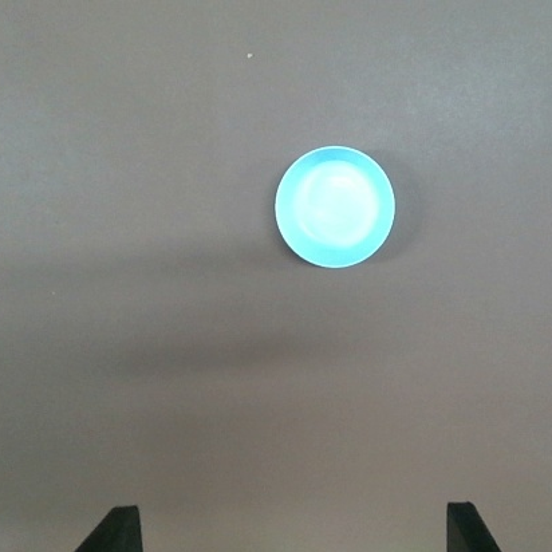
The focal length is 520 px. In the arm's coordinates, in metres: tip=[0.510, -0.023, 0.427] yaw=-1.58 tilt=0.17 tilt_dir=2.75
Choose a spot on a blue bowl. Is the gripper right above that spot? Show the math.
Blue bowl: pixel (335, 194)
Spot straight below the gripper: (340, 271)
Gap right in the image ≈ -0.005 m
Gap up in the image ≈ 0.084 m
Image right, in the arm's axes = (cos(yaw), sin(yaw)) = (cos(-1.58), sin(-1.58)) = (-0.009, -1.000)
Image up, in the arm's axes = (-sin(yaw), cos(yaw)) = (1.000, -0.009)
Move = gap right * image right + gap up * image up = -0.005 * (-0.009, -1.000) + 0.084 * (1.000, -0.009) = (0.084, 0.004) m
New position = tip + move = (0.510, -0.023) + (0.084, 0.004) = (0.594, -0.019) m
Distance to move = sqrt(0.084^2 + 0.004^2) = 0.084 m
Lined up (within 0.02 m)? 0.084 >= 0.02, so no
